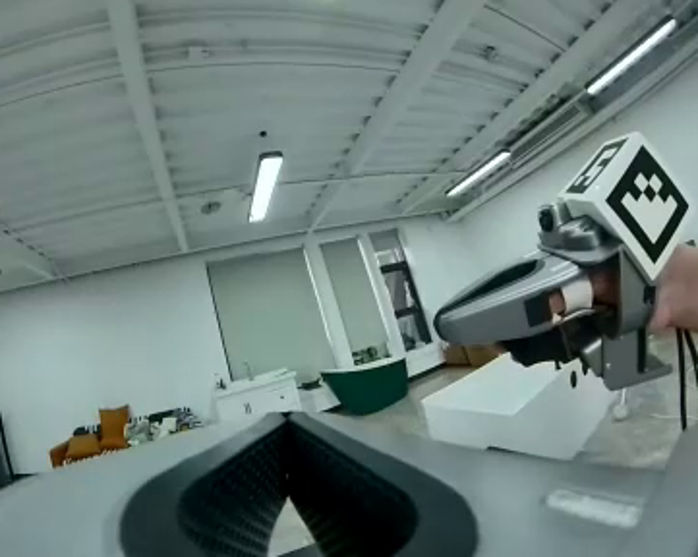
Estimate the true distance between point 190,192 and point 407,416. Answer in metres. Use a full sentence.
The estimated distance from point 407,416 to point 190,192 is 3.393 metres.
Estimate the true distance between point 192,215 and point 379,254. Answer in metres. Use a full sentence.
The estimated distance from point 379,254 to point 192,215 is 3.244 metres.
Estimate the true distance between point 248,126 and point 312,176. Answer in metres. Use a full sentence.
The estimated distance from point 312,176 to point 248,126 is 1.222 metres.
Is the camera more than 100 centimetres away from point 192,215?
Yes
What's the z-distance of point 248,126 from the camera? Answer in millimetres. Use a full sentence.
Relative to the camera, point 248,126 sits at a depth of 2067 millimetres.
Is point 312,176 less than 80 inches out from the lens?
No
